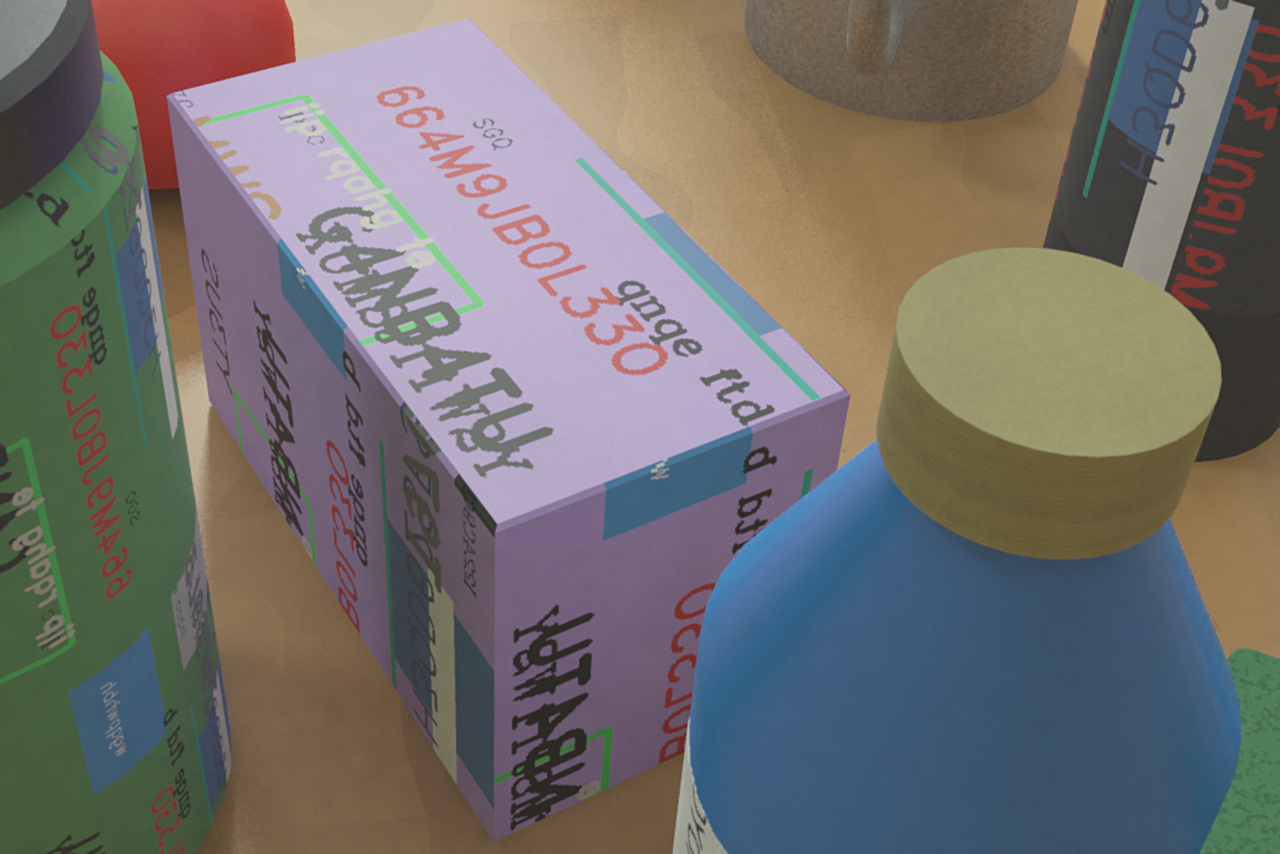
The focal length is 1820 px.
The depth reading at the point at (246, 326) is 33 centimeters.
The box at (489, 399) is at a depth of 27 centimeters.
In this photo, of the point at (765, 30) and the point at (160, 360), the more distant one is the point at (765, 30).
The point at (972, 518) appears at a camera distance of 17 centimeters.
